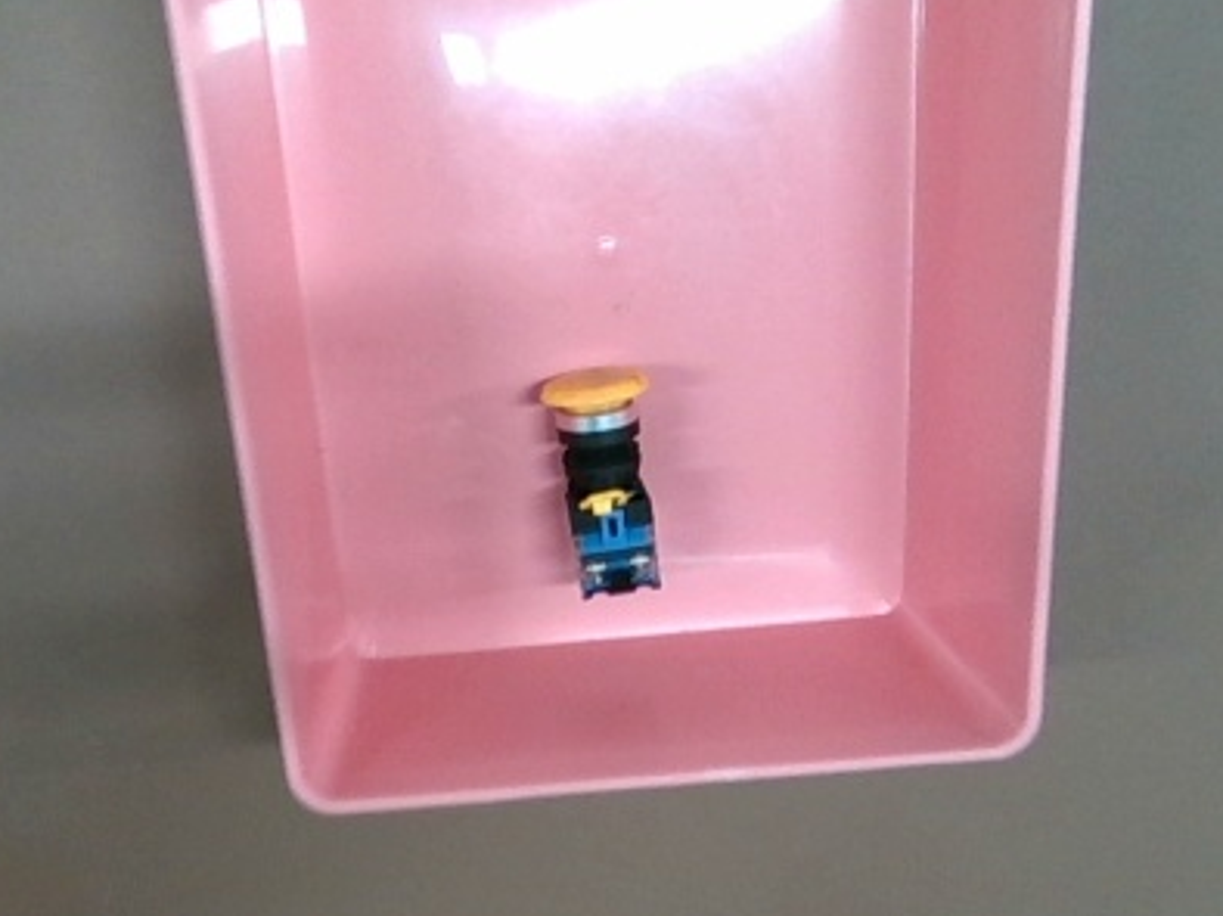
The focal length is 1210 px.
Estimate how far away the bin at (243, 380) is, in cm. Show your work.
Actual size ≈ 24.1 cm
Edge pixels: (215, 316), (1069, 316)
Size in the image = 1069 − 215 = 854 px
Depth = focal length × actual size / size in the image = 1210 × 24.1 / 854 = 34.1 cm
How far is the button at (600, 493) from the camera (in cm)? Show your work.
Actual size ≈ 8.0 cm
Edge pixels: (591, 370), (609, 593)
Size in the image = √((609 − 591)² + (593 − 370)²) = 224 px
Depth = focal length × actual size / size in the image = 1210 × 8.0 / 224 = 43.2 cm
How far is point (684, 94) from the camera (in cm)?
40.5
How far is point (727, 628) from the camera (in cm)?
47.5
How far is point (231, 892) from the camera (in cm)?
52.0
